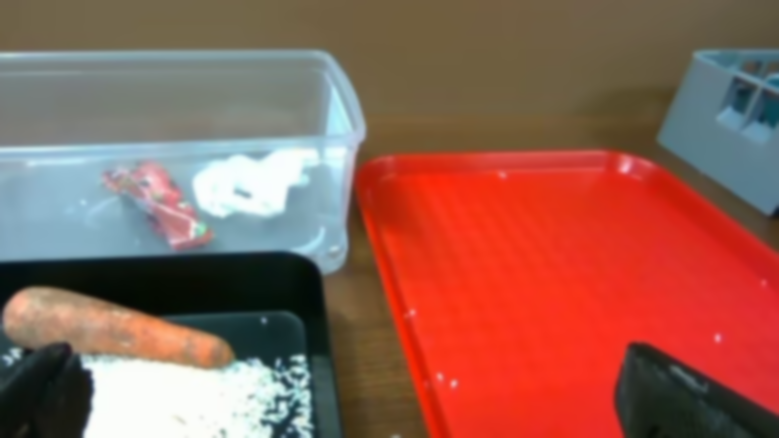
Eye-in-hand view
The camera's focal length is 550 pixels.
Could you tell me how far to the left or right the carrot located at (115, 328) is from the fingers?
12.9 centimeters left
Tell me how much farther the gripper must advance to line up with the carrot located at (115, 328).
~16.0 centimeters
